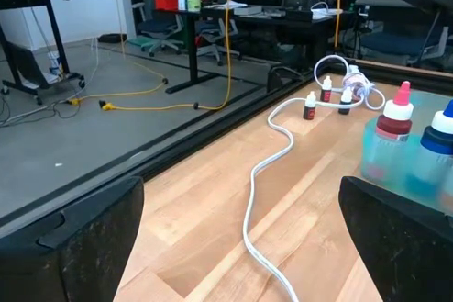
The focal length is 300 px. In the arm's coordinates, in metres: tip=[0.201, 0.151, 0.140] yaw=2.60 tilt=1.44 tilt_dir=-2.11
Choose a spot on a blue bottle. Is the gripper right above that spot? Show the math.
Blue bottle: at (441, 139)
Going straight down, the gripper lands: below the picture
Offset right in the picture ≈ 0.217 m
Offset up in the picture ≈ 0.176 m
Picture right, in the arm's axes = (cos(yaw), sin(yaw)) = (cos(2.60), sin(2.60)) = (-0.857, 0.516)
Picture up, in the arm's axes = (-sin(yaw), cos(yaw)) = (-0.516, -0.857)
Move = offset right × picture right + offset up × picture up = 0.217 × (-0.857, 0.516) + 0.176 × (-0.516, -0.857) = (-0.277, -0.039) m
New position = tip + move = (0.201, 0.151) + (-0.277, -0.039) = (-0.076, 0.112) m
Length of the move = √((-0.277)² + (-0.039)²) = 0.280 m
Lined up (within 0.02 m)? 0.280 ≥ 0.02, so no
